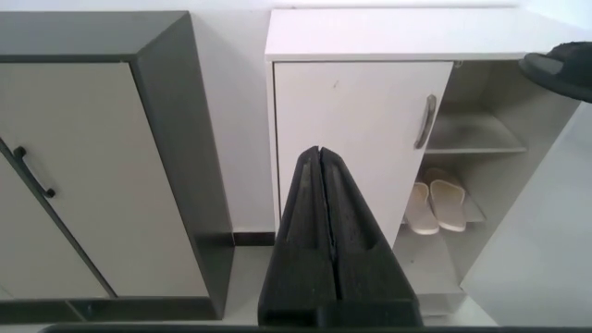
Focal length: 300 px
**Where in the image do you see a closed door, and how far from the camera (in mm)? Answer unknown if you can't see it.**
(356,139), 480 mm

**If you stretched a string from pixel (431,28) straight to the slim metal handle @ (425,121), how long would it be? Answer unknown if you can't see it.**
Approx. 164 mm.

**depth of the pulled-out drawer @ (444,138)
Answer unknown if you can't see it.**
unknown

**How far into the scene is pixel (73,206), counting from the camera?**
Approx. 577 mm.

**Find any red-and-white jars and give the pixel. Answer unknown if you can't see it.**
unknown

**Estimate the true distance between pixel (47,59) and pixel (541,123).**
Approx. 780 mm.

